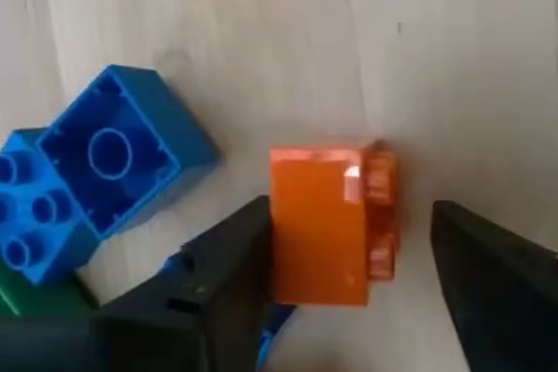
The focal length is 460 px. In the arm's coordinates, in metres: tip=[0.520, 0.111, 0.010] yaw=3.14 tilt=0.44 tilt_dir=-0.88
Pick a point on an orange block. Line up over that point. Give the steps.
Orange block: at (323, 227)
Going straight down, the gripper lands at: (361, 222)
Offset right in the image: about -0.003 m
Offset up in the image: about 0.002 m
Image right, in the arm's axes = (cos(yaw), sin(yaw)) = (cos(3.14), sin(3.14)) = (-1.000, 0.002)
Image up, in the arm's axes = (-sin(yaw), cos(yaw)) = (-0.002, -1.000)
Move = offset right * image right + offset up * image up = -0.003 * (-1.000, 0.002) + 0.002 * (-0.002, -1.000) = (0.003, -0.002) m
New position = tip + move = (0.520, 0.111) + (0.003, -0.002) = (0.523, 0.109) m
Distance to move = sqrt(0.003^2 + (-0.002)^2) = 0.004 m
Lined up to begin with (within 0.02 m)? 0.004 < 0.02, so yes
